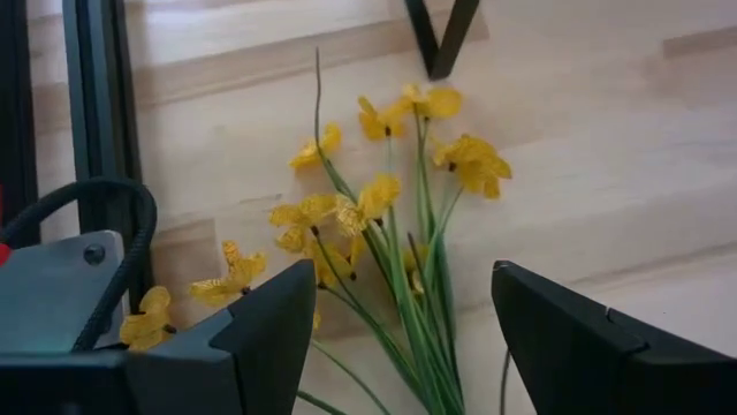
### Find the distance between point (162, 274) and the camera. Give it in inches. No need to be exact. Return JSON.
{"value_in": 8}

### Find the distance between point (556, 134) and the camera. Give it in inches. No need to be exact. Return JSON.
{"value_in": 8}

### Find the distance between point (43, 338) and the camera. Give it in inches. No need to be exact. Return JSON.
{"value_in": 6}

